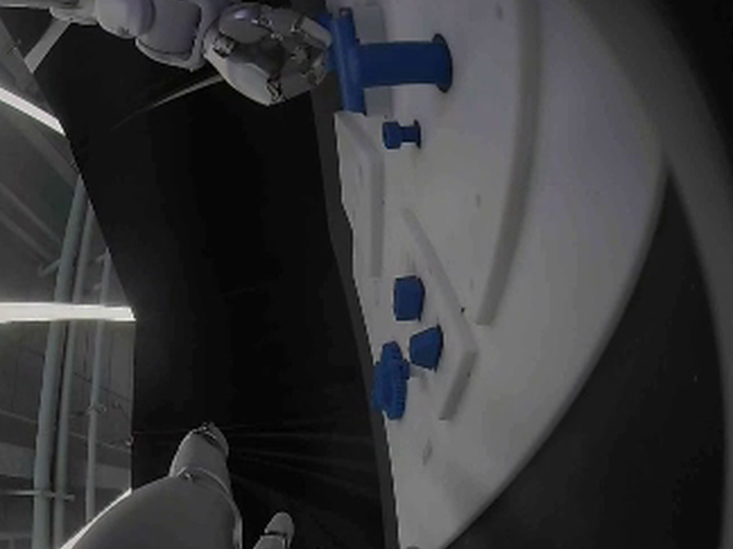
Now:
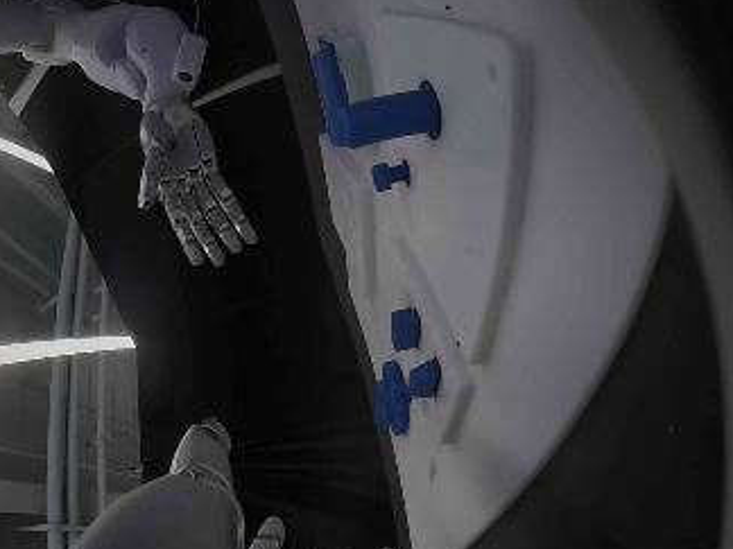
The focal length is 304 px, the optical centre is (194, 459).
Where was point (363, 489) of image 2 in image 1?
[352, 484]
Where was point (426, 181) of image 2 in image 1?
[436, 141]
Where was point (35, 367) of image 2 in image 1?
[31, 329]
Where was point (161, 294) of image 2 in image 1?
[164, 268]
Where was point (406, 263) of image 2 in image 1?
[412, 232]
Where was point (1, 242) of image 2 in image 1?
[6, 201]
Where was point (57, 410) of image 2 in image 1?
[51, 374]
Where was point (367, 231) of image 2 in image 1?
[375, 206]
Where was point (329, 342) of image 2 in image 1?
[329, 334]
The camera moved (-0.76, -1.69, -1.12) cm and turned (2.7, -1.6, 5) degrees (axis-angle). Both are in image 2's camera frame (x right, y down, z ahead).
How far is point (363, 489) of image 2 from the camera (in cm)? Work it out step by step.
In image 1: (352, 484)
Lens distortion: too large to triangulate
Estimated depth: about 101.5 cm
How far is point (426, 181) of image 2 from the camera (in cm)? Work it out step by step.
In image 1: (436, 141)
Lens distortion: too large to triangulate
Estimated depth: about 9.6 cm
